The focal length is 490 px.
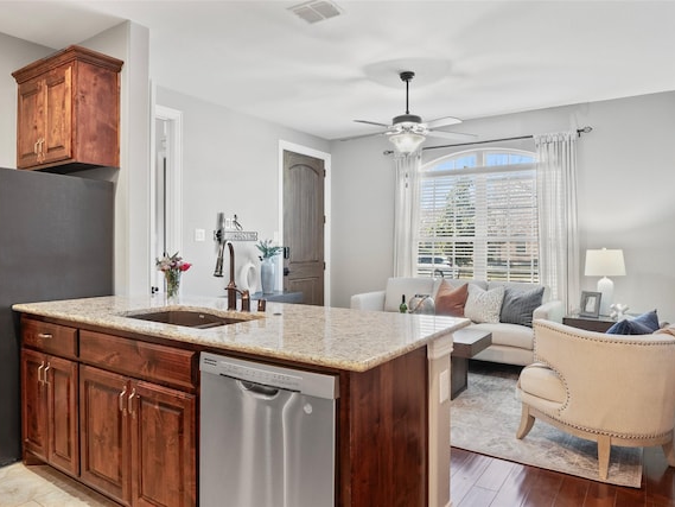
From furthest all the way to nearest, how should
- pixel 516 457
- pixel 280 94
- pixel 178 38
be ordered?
1. pixel 280 94
2. pixel 178 38
3. pixel 516 457

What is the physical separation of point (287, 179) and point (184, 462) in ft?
14.5

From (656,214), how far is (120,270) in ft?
15.6

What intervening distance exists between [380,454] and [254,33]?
2.86m

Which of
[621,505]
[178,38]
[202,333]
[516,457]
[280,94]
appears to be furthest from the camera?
[280,94]

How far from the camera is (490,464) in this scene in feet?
9.08

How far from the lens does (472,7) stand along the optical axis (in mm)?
2960

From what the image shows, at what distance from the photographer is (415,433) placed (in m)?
1.92

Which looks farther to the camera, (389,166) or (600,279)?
(389,166)

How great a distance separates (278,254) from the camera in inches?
226

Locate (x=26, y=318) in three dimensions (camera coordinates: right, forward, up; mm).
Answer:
(-1716, 2665, -360)

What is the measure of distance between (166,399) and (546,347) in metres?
2.05

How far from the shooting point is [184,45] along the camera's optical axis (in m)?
3.53

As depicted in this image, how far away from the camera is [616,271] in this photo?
14.5 ft

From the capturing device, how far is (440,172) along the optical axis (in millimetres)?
5935

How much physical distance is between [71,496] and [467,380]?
321cm

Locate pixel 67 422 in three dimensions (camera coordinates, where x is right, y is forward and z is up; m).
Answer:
(-1.34, 2.39, -0.83)

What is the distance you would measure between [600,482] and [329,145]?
17.0 ft

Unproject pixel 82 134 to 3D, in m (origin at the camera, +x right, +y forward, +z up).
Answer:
(-1.60, 3.02, 0.74)

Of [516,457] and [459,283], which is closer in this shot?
[516,457]

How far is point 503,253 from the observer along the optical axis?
218 inches

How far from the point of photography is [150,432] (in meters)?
2.01

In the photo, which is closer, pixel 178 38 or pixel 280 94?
pixel 178 38
